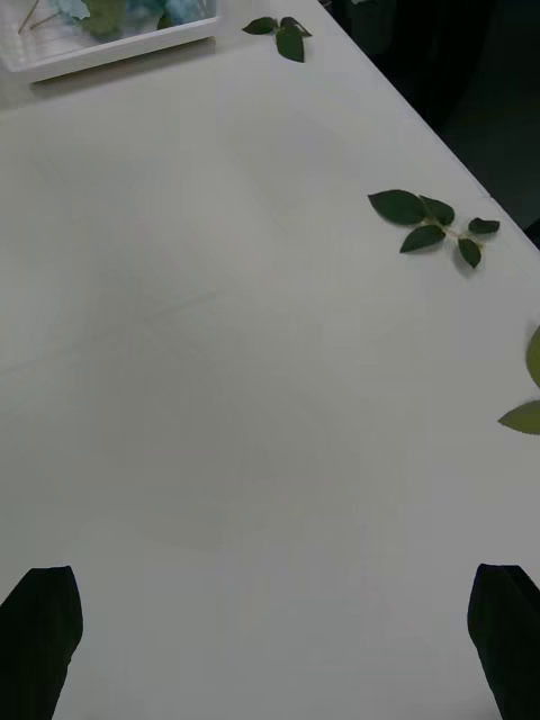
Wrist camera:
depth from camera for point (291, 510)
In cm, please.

39.9 cm

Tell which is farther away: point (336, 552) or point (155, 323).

point (155, 323)

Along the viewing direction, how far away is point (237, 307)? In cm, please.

49.4 cm

